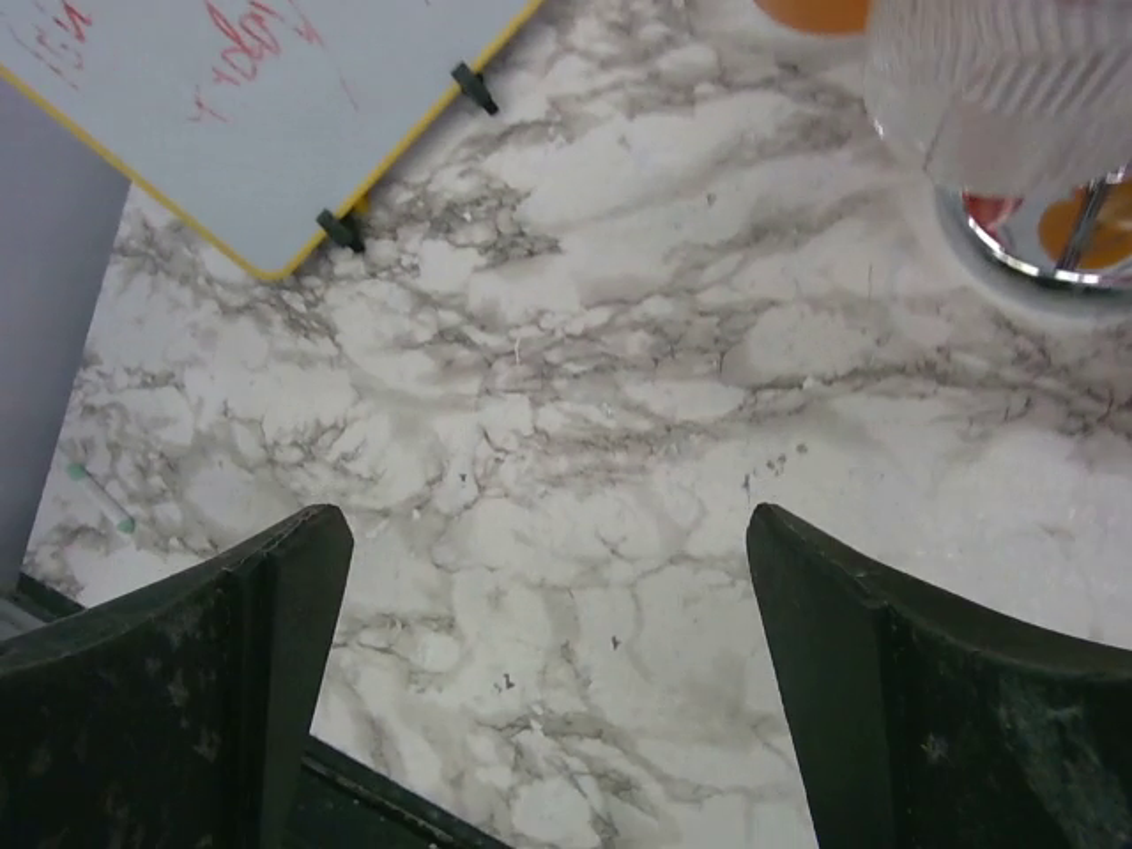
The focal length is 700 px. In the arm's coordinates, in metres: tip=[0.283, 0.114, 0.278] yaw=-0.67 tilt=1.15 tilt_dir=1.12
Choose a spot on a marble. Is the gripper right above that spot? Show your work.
Marble: pixel (655, 301)
Going straight down, the gripper lands at: (778, 562)
Error right in the image ≈ -0.062 m
Error up in the image ≈ 0.164 m
Image right, in the arm's axes = (cos(yaw), sin(yaw)) = (cos(-0.67), sin(-0.67)) = (0.784, -0.621)
Image up, in the arm's axes = (-sin(yaw), cos(yaw)) = (0.621, 0.784)
Move = error right · image right + error up · image up = -0.062 · (0.784, -0.621) + 0.164 · (0.621, 0.784) = (0.053, 0.167) m
Goal = tip + move = (0.283, 0.114) + (0.053, 0.167) = (0.336, 0.281) m
Distance to move = √(0.053² + 0.167²) = 0.175 m
Lined up (within 0.02 m)? 0.175 ≥ 0.02, so no
